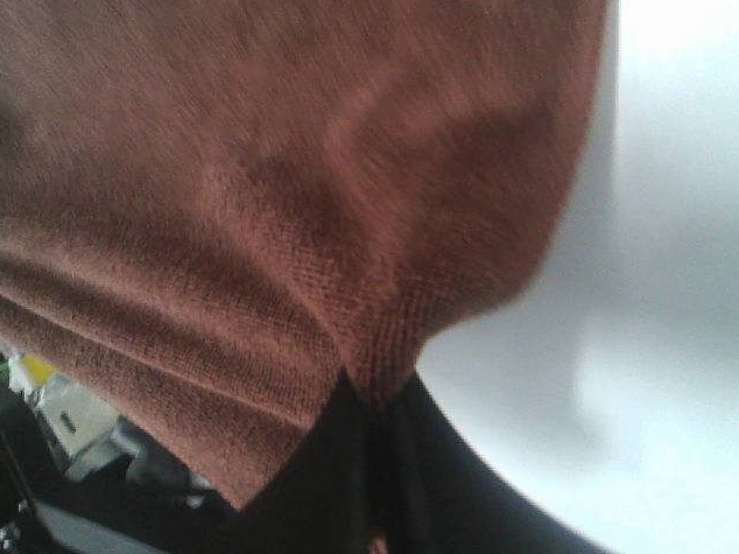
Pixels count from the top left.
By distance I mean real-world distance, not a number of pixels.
Measured point to point, point x=549, y=297 and point x=663, y=272 are 2.6 cm apart.
Between point x=582, y=18 and point x=549, y=297, the more distant from the lens is point x=549, y=297.
Measured from the camera, point x=641, y=399 is 13.4 cm away.
The straight-line distance between point x=582, y=18 and point x=732, y=464 is 9.8 cm.
Measured from the camera, point x=732, y=464 is 12.8 cm away.
